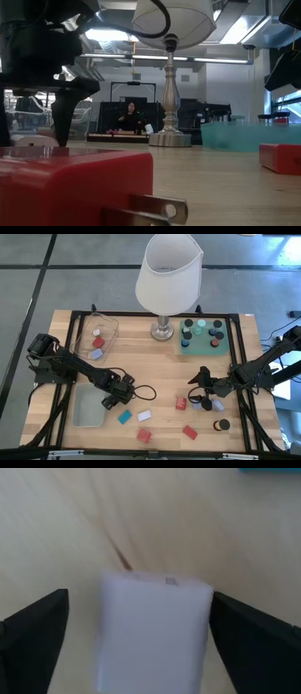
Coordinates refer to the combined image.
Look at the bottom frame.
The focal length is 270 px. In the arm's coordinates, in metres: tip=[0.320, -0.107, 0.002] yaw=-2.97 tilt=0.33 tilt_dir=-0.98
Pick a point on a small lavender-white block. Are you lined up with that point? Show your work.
Small lavender-white block: at (153, 630)
Spot straight below the gripper: (137, 601)
Gap right in the image ≈ 0.007 m
Gap up in the image ≈ -0.005 m
Image right, in the arm's axes = (cos(yaw), sin(yaw)) = (cos(-2.97), sin(-2.97)) = (-0.985, -0.171)
Image up, in the arm's axes = (-sin(yaw), cos(yaw)) = (0.171, -0.985)
Move = gap right * image right + gap up * image up = 0.007 * (-0.985, -0.171) + (-0.005) * (0.171, -0.985) = (-0.008, 0.004) m
Target = tip + move = (0.320, -0.107) + (-0.008, 0.004) = (0.312, -0.103) m
Length of the move = sqrt((-0.008)^2 + 0.004^2) = 0.009 m
Lined up (within 0.02 m)? 0.009 < 0.02, so yes
